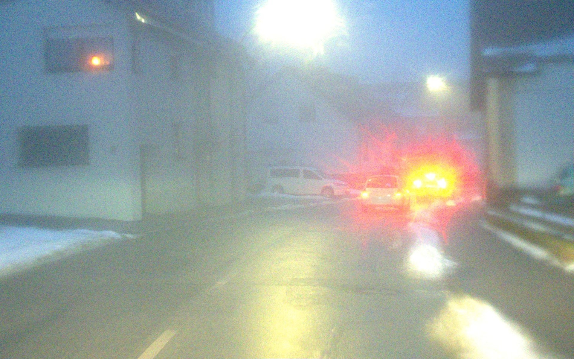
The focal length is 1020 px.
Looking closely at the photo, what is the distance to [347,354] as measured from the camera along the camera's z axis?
8.51 m

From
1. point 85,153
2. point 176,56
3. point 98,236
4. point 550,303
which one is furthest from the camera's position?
point 176,56

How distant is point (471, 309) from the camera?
916cm

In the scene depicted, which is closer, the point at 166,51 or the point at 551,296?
the point at 551,296

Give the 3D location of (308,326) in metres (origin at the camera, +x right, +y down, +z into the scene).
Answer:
(0.23, 1.45, 9.93)

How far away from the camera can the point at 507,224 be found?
22652mm

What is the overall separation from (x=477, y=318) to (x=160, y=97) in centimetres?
2284

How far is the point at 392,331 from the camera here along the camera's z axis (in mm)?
9754

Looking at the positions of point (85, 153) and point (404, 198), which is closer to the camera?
point (85, 153)

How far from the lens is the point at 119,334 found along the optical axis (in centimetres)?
915

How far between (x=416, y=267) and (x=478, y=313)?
5892 mm

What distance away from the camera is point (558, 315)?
33.1 feet

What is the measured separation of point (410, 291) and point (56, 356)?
629cm

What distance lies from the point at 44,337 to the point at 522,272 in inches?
301

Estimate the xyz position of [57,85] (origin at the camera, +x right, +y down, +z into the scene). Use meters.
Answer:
(-6.35, -2.50, 28.64)

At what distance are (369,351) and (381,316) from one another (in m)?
2.05

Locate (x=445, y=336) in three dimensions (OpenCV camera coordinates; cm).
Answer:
(145, 144, 928)

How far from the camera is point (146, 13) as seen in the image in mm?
28206

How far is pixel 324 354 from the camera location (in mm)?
8400

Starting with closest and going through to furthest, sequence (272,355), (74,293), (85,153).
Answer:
(272,355) → (74,293) → (85,153)

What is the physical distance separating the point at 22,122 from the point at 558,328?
22.0m

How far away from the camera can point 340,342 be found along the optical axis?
9083 millimetres

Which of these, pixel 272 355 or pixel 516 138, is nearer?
pixel 272 355
